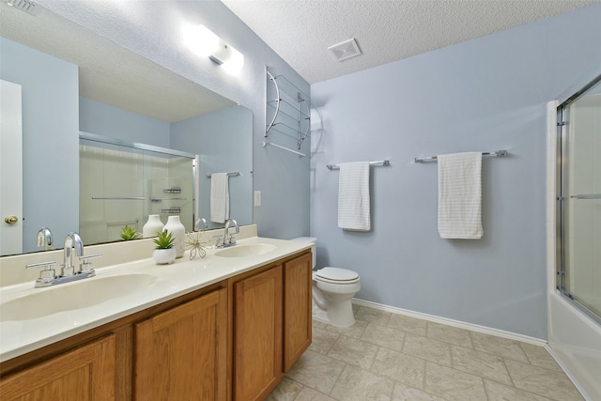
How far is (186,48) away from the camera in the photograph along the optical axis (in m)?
1.34

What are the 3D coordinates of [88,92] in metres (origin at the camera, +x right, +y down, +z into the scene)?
(-0.91, -0.46, 0.98)

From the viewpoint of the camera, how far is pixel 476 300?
189 centimetres

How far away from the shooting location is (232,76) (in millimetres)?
1646

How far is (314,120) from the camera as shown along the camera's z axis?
103 inches

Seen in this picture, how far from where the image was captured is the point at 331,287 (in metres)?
1.87

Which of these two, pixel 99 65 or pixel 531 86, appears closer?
pixel 99 65

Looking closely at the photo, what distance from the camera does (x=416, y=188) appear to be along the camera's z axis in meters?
2.11

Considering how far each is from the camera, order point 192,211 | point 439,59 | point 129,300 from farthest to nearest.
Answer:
point 439,59 → point 192,211 → point 129,300

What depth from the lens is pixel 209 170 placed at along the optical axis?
1.49 meters

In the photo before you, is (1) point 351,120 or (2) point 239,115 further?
(1) point 351,120

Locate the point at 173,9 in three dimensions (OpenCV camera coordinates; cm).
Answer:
(-71, -106, 127)

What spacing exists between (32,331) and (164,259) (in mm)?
532

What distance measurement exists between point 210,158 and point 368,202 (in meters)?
1.48

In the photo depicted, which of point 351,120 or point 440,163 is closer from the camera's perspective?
point 440,163

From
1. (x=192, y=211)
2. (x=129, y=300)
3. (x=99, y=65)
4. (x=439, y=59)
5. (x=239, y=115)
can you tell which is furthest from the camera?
(x=439, y=59)

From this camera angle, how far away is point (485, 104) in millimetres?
1866

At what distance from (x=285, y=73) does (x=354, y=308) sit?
2404mm

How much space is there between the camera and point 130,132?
1.11 m

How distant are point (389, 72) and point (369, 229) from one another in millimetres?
1545

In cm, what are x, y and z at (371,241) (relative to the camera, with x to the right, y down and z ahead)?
(71, 42, 230)

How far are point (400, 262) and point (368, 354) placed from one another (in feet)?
2.94

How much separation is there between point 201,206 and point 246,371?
926 millimetres
